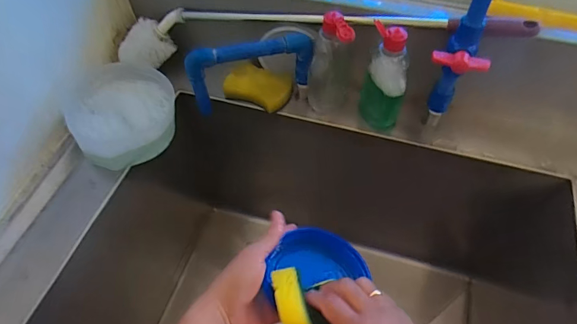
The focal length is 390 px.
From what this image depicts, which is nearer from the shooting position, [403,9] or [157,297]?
[403,9]

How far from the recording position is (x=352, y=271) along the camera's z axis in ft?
1.559

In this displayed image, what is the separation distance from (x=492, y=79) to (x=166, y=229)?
2.280 feet

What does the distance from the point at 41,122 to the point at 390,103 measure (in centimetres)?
49.4

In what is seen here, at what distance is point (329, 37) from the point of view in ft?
1.746

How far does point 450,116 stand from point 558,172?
0.556 ft

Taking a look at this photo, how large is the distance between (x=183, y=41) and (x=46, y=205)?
33.4 centimetres

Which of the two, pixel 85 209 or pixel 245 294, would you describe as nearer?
pixel 245 294

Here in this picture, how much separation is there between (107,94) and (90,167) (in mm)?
114

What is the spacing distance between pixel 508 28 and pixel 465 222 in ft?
1.658

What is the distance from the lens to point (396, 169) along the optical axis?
896 mm

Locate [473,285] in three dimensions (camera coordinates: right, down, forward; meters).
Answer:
(0.393, 0.263, 0.837)

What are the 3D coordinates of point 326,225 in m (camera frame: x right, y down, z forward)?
(0.097, 0.162, 1.008)

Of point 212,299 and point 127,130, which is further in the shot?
point 127,130

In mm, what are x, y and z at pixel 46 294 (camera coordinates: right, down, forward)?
(-284, 155, 462)

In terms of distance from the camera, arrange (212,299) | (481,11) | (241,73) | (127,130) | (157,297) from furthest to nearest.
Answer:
(157,297) > (241,73) > (127,130) > (481,11) > (212,299)

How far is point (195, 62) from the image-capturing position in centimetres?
54.5

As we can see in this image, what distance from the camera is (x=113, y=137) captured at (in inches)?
21.02

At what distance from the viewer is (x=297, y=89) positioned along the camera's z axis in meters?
0.642

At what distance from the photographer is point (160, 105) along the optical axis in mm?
586

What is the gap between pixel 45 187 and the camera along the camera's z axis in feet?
1.759

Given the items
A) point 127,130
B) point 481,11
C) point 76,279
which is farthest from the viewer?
point 127,130

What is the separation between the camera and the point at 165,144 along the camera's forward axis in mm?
576
